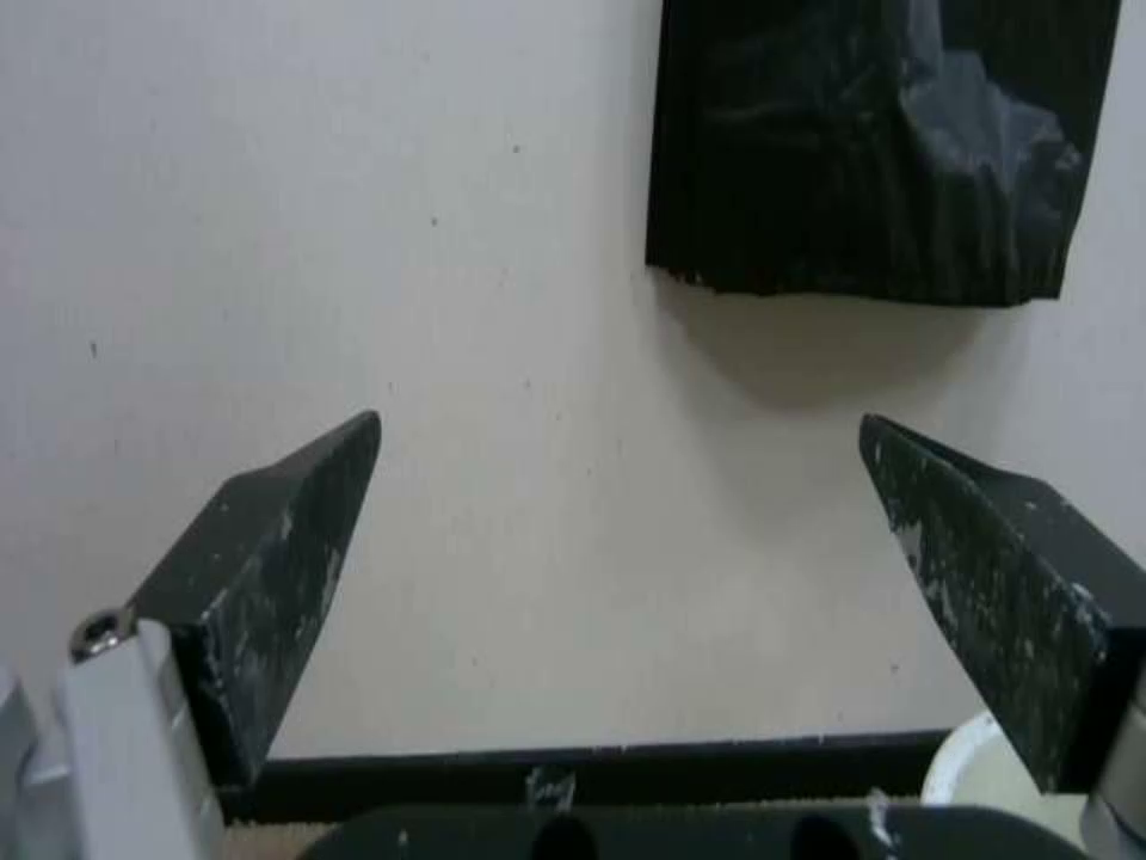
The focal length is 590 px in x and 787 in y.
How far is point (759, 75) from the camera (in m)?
0.371
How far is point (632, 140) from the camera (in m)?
0.420
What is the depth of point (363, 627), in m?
0.513
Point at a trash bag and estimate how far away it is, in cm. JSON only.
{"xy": [854, 147], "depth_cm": 37.7}
